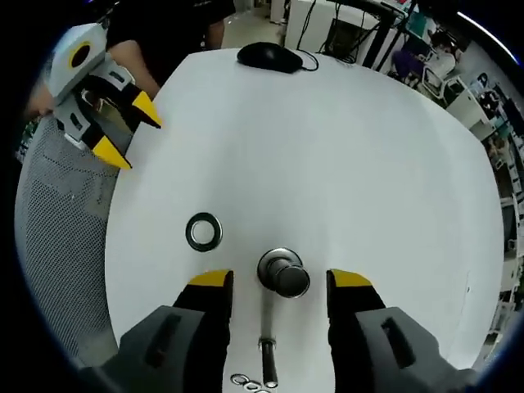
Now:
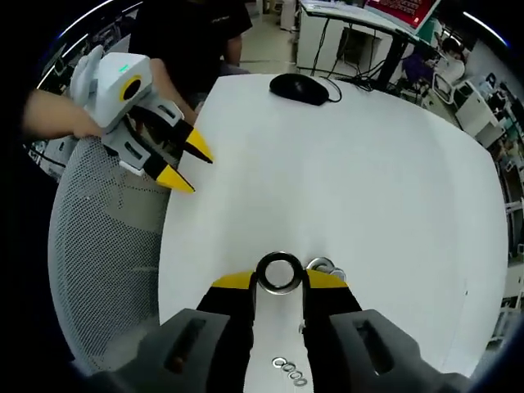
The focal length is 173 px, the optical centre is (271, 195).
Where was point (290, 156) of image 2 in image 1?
[251, 121]
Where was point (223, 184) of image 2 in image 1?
[171, 155]
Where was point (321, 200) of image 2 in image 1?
[287, 169]
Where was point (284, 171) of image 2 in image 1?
[242, 137]
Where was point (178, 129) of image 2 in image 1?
[127, 94]
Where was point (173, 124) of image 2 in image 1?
[121, 88]
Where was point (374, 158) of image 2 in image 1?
[356, 126]
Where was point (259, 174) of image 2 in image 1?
[211, 141]
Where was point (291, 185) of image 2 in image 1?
[249, 152]
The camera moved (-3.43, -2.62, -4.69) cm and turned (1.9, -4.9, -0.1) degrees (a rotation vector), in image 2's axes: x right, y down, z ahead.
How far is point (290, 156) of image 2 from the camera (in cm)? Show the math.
Same point in image 1: (251, 121)
Lens distortion: too large to triangulate
Depth by eye: about 24.1 cm
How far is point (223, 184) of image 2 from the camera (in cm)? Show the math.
Same point in image 1: (171, 155)
Lens distortion: too large to triangulate
Depth by eye: about 22.9 cm
